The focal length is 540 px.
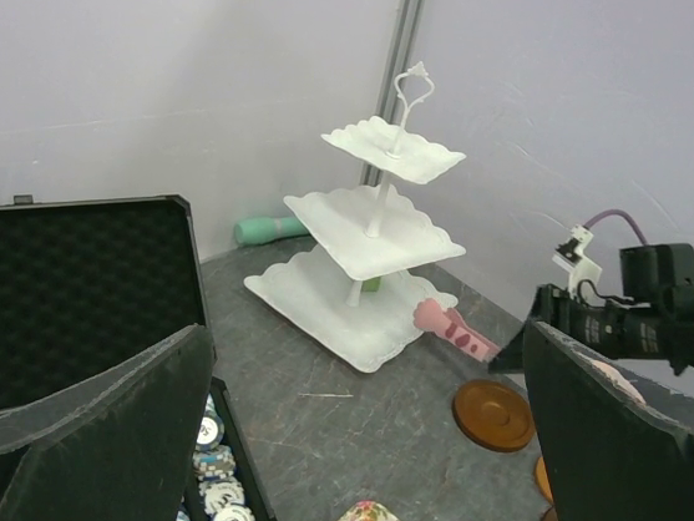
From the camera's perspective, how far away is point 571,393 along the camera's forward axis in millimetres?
111

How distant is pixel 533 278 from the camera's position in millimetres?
892

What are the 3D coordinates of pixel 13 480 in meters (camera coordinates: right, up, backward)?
(-0.040, -0.026, -0.065)

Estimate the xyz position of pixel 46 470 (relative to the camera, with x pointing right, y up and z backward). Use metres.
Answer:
(-0.040, -0.028, -0.072)

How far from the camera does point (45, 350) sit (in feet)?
1.840

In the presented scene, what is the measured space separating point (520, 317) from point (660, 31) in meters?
0.478

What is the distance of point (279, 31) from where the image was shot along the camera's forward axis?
2.518 ft

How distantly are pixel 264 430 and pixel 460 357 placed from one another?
31.2cm

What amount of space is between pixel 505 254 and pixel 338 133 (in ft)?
1.310

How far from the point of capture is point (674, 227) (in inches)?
28.04

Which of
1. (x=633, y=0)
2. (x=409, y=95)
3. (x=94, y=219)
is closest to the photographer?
(x=94, y=219)

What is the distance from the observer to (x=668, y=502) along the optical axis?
76 millimetres

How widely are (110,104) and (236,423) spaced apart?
405 millimetres

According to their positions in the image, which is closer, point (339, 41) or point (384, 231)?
point (384, 231)

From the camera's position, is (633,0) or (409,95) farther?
(409,95)

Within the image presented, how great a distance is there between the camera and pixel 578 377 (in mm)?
108

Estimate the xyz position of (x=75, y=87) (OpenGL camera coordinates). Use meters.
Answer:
(-0.305, 0.194, -0.621)

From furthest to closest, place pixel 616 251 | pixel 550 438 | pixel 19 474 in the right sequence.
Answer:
pixel 616 251, pixel 550 438, pixel 19 474

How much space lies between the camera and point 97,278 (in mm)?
598

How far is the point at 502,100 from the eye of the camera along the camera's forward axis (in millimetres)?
842

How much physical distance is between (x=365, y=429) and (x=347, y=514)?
114 millimetres

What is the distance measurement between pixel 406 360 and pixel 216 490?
0.335m

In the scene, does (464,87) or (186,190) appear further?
(464,87)
